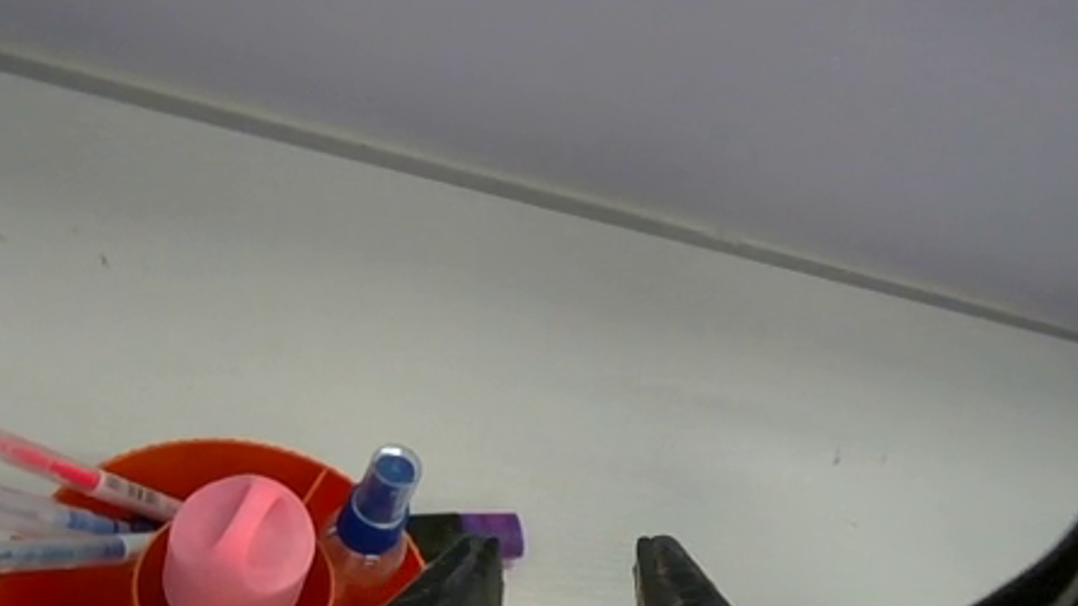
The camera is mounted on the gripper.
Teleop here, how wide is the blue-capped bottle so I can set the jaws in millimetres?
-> 22 mm
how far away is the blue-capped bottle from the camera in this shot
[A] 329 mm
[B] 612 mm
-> A
